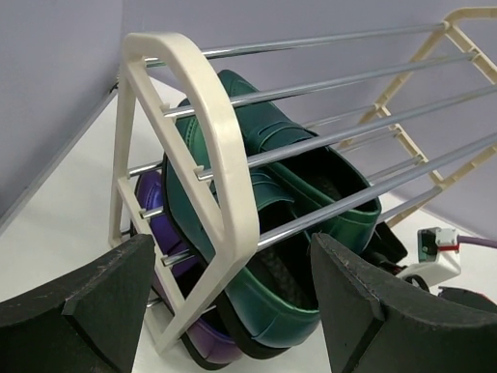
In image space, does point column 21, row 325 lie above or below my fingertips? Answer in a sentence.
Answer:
In the image, point column 21, row 325 is below the fingertips.
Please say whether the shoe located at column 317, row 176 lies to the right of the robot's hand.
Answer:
yes
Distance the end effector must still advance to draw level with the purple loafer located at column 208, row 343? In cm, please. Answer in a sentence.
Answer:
The gripper's remaining advance to be level with the purple loafer located at column 208, row 343 is 6.8 cm.
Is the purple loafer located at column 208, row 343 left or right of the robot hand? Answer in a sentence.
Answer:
Relative to the end effector, the purple loafer located at column 208, row 343 falls on the left.
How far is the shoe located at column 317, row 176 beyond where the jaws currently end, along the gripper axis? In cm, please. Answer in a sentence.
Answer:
Only counting the approach direction, the shoe located at column 317, row 176 is forward of the fingertip plane by 19.1 cm.
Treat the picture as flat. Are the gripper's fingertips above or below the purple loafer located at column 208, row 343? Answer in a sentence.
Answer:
In the picture, the gripper's fingertips are above the purple loafer located at column 208, row 343.
